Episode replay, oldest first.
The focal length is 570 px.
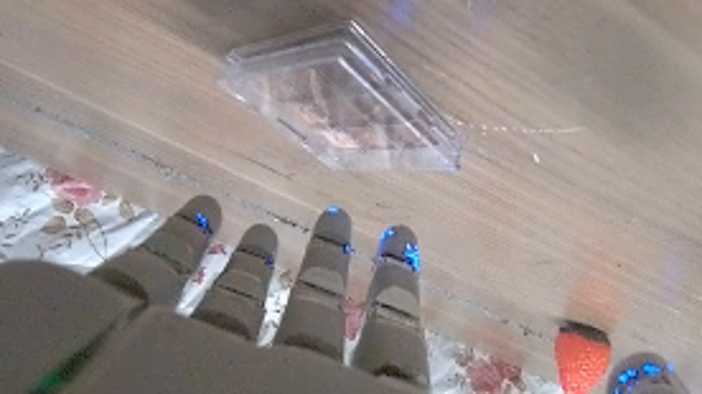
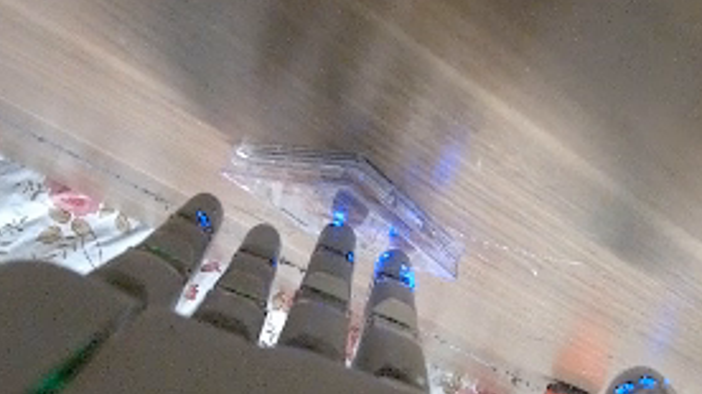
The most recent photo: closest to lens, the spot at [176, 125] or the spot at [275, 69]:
spot at [275, 69]
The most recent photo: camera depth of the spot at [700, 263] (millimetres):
149
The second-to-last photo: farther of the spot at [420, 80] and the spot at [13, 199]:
spot at [13, 199]
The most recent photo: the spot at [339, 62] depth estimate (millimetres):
134
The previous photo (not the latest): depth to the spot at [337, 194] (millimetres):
342
